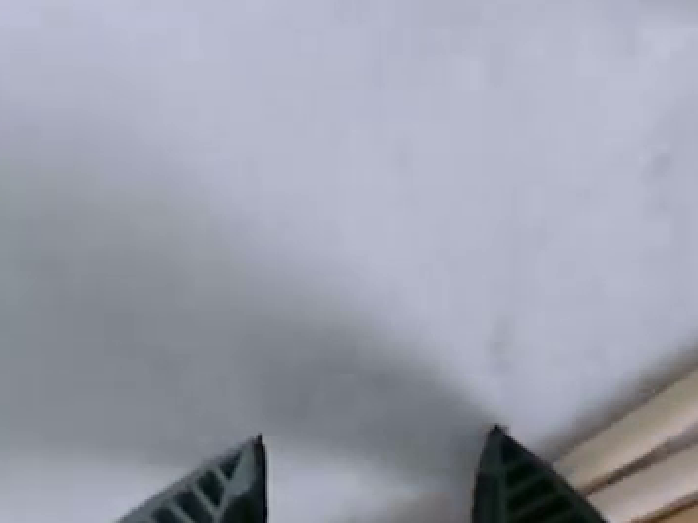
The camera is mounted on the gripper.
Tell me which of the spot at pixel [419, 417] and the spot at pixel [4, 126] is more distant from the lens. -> the spot at pixel [419, 417]
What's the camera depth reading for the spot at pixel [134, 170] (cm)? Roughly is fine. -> 11 centimetres
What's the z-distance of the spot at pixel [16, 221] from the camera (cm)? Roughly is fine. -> 12 centimetres
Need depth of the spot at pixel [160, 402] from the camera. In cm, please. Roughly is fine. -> 13 centimetres
